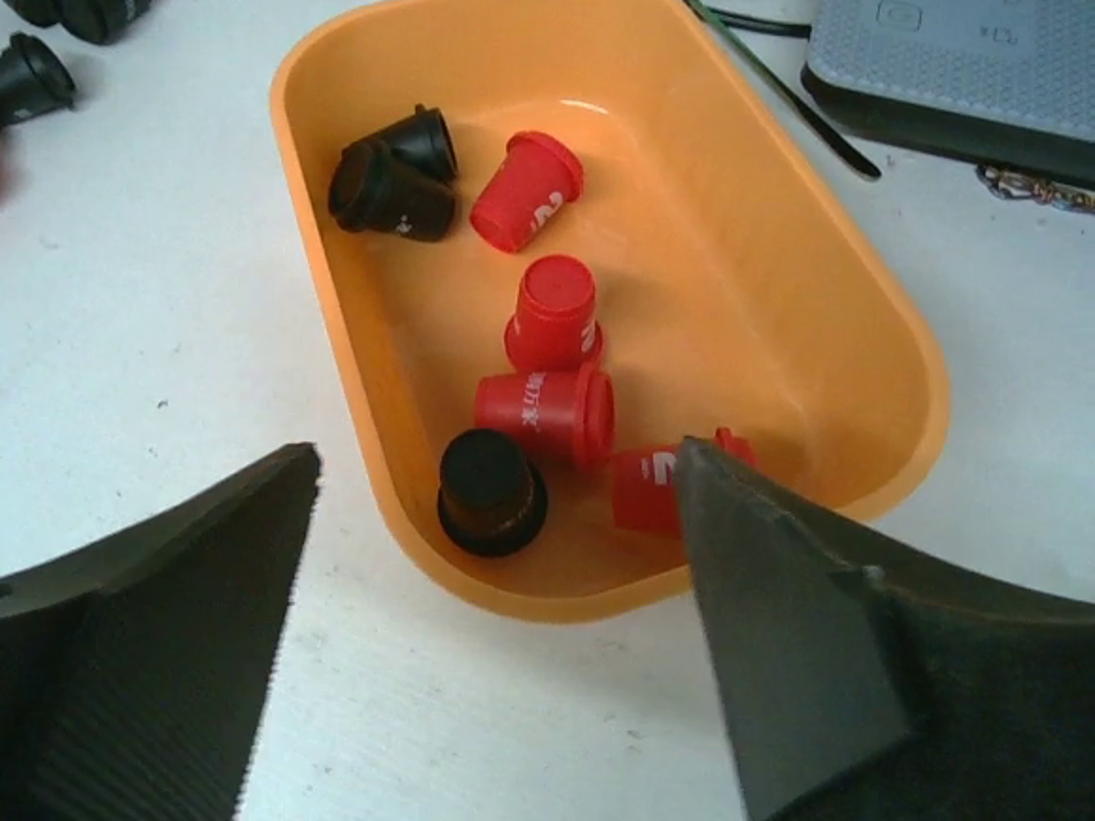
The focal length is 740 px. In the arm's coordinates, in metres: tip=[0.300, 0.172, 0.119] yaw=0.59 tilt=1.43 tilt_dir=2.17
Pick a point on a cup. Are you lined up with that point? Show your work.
Cup: at (539, 178)
Going straight down, the gripper lands at: (495, 595)
Offset right in the image ≈ 0.018 m
Offset up in the image ≈ 0.155 m
Image right, in the arm's axes = (cos(yaw), sin(yaw)) = (cos(0.59), sin(0.59)) = (0.831, 0.556)
Image up, in the arm's axes = (-sin(yaw), cos(yaw)) = (-0.556, 0.831)
Move = offset right * image right + offset up * image up = 0.018 * (0.831, 0.556) + 0.155 * (-0.556, 0.831) = (-0.071, 0.139) m
Goal = tip + move = (0.300, 0.172) + (-0.071, 0.139) = (0.229, 0.311) m
Length of the move = sqrt((-0.071)^2 + 0.139^2) = 0.156 m
Lined up (within 0.02 m)? 0.156 >= 0.02, so no
